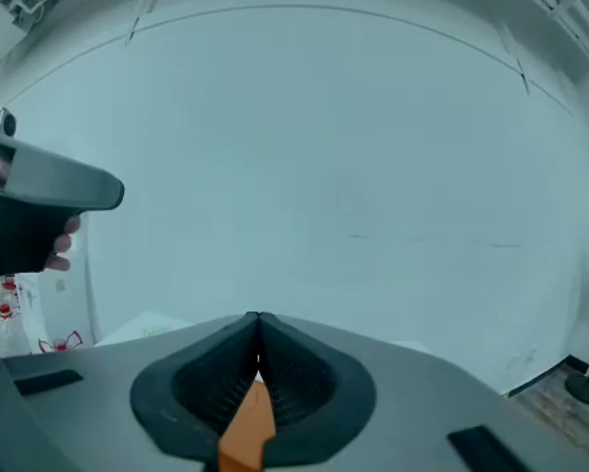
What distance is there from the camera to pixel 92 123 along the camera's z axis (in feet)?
2.00

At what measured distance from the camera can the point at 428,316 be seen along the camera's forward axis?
77.6cm

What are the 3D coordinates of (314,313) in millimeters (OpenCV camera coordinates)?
(79, 291, 754)

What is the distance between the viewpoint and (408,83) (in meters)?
0.69

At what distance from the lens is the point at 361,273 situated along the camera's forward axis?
747 millimetres

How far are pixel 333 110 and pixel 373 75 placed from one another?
0.26 metres

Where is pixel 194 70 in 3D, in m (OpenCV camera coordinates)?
(-0.411, -0.718, 0.629)

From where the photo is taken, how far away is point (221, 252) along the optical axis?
71.4cm

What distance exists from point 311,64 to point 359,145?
15.54 inches

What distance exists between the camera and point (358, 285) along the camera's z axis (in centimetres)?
75.1

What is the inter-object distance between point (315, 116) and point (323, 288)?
0.64 meters

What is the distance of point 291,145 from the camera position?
0.70m

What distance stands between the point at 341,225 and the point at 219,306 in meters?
0.55

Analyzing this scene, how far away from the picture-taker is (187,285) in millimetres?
716

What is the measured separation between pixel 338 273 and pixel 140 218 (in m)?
0.81

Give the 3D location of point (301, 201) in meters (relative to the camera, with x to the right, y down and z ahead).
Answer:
(0.026, -0.123, 0.716)

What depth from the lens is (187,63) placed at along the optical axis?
62.2 centimetres

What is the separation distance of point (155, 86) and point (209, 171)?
524 mm
